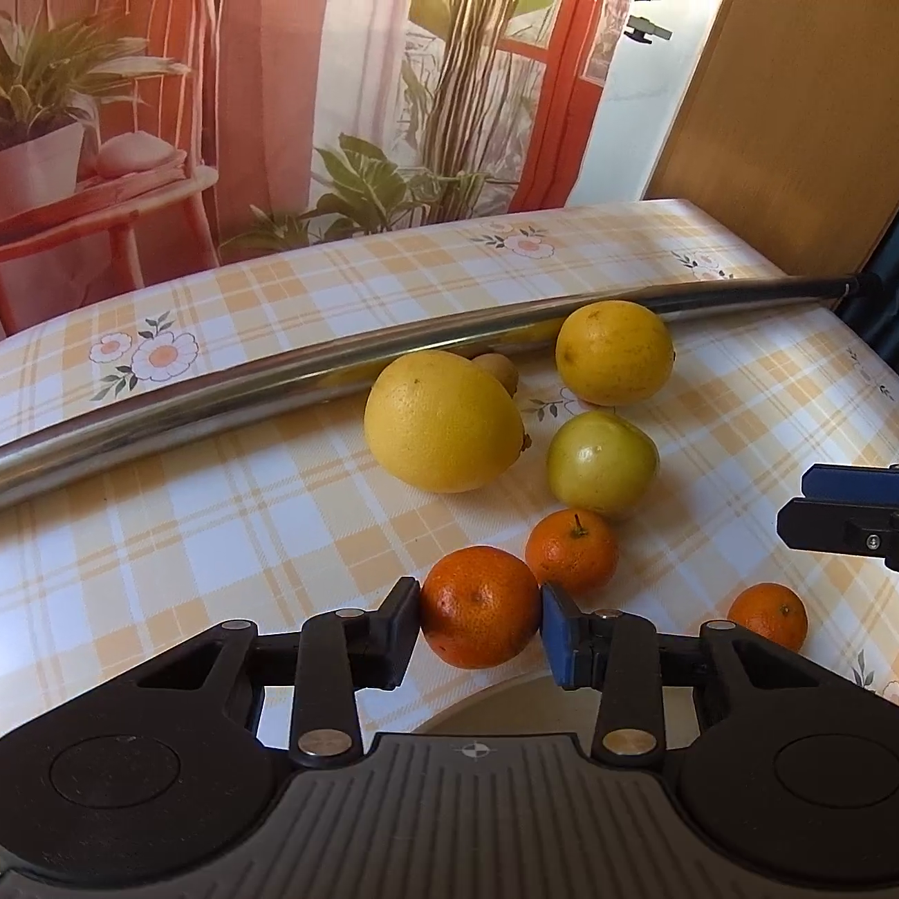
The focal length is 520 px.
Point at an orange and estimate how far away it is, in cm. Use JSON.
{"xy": [480, 597], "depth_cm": 13.8}
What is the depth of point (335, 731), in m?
0.06
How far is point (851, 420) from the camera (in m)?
0.33
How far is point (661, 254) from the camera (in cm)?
41.5
